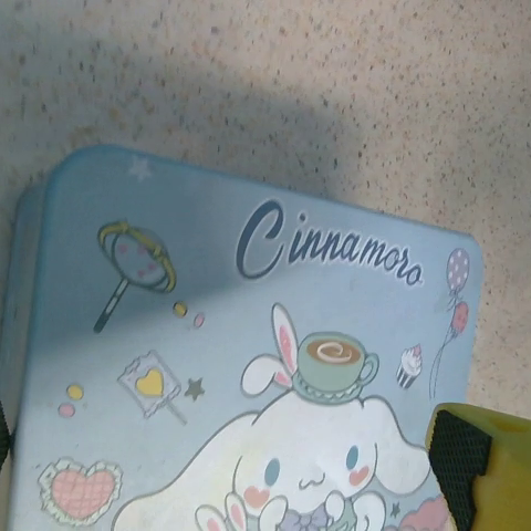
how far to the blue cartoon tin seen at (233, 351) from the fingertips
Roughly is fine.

1 in

